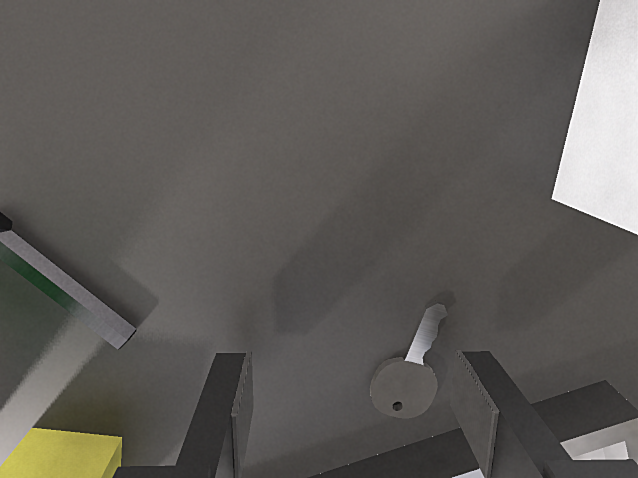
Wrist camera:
Q: At what distance from the camera does the hex key near x=62, y=287 appear, in m? Reply in plain English.
A: The camera is separated from the hex key near x=62, y=287 by 0.148 metres.
Q: What's the camera depth reading for pixel x=530, y=255, in m? Reply in plain English.
A: Relative to the camera, pixel x=530, y=255 sits at a depth of 0.159 metres.
Q: depth of pixel x=601, y=304
Use m. Reply in plain English.
A: Looking through the camera, pixel x=601, y=304 is about 0.166 metres away.
